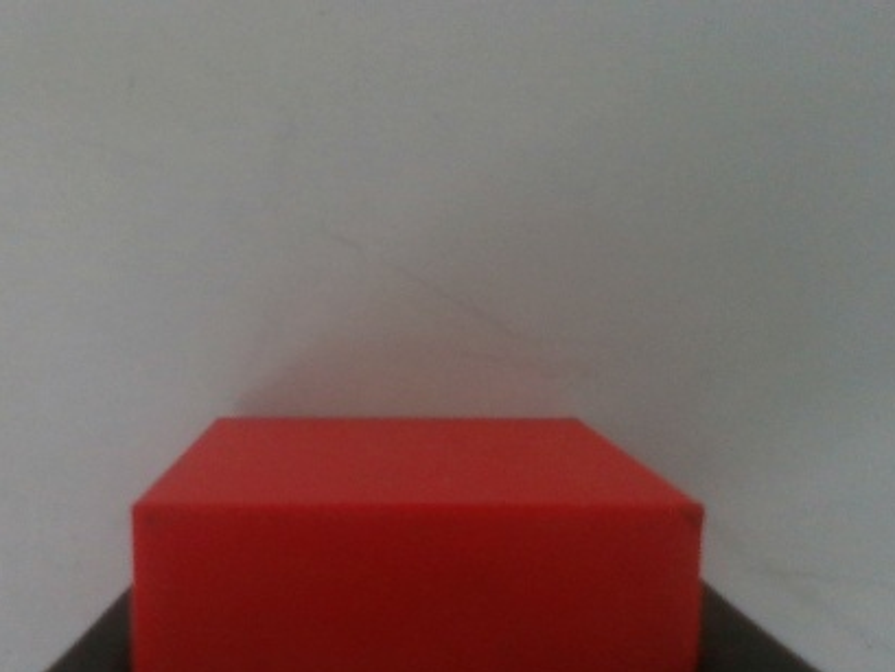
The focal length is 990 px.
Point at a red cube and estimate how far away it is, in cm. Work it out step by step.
Location: (414, 605)
Edge pixels: (134, 603), (696, 603)
Span in pixels = 696 − 134 = 562 px
Actual span ≈ 5.4 cm
Distance from the camera = focal length × actual span / span in pixels = 990 × 5.4 / 562 = 9.5 cm
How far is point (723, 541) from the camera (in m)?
0.144
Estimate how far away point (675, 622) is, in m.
0.095
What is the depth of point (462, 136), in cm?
13.6
